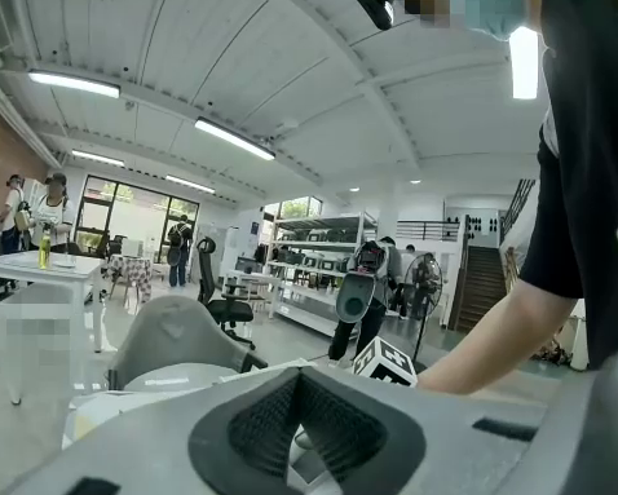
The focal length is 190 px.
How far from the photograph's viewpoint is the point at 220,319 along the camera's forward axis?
64.34 inches

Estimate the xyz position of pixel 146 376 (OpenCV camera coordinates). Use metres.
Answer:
(-0.557, 0.433, 0.456)

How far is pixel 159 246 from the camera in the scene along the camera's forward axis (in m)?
4.440

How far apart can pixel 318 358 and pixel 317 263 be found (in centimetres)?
154.7

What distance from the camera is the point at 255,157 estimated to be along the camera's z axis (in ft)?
11.709

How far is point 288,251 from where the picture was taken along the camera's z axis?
12.135ft

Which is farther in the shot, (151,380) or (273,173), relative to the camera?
(273,173)

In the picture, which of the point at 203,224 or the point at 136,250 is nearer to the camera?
the point at 136,250

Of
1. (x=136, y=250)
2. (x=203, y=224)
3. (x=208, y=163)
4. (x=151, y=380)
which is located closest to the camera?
(x=151, y=380)

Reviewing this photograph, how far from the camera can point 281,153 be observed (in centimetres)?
336.8

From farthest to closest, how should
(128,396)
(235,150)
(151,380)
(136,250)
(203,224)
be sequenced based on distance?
(203,224), (235,150), (136,250), (151,380), (128,396)

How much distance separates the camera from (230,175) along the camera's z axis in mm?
4462

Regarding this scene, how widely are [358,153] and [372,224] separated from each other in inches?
46.91

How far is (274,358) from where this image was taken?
1853 millimetres

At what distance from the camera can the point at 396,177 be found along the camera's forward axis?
300.9cm

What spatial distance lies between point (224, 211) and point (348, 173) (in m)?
3.521

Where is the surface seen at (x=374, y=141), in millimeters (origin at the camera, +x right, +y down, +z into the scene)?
(957, -1561, 2689)

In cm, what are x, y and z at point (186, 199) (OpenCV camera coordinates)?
(-326.8, -137.1, 473.1)

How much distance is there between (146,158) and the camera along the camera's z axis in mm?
3212

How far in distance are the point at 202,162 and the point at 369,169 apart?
11.320 ft

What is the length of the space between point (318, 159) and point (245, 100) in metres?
1.654

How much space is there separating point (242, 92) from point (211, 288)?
2333mm

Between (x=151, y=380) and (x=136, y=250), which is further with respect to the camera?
(x=136, y=250)
